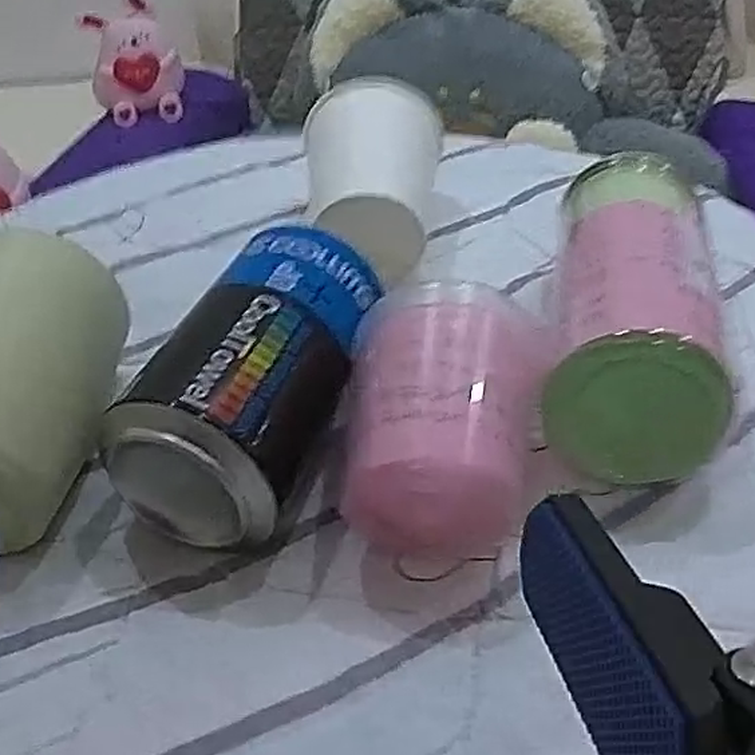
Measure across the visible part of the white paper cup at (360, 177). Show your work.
True size ≈ 6.0 cm
Edges: (306, 169), (433, 190)
Apparent size = √((433 − 306)² + (190 − 169)²) = 129 px
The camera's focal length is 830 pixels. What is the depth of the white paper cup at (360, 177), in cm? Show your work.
Distance from the camera = focal length × true size / apparent size = 830 × 6.0 / 129 = 38.6 cm
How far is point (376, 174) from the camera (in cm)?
36.2
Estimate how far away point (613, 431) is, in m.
0.243
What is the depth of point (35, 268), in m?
0.296
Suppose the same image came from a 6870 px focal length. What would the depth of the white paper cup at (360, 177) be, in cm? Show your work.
Distance from the camera = focal length × true size / apparent size = 6870 × 6.0 / 129 = 319.5 cm
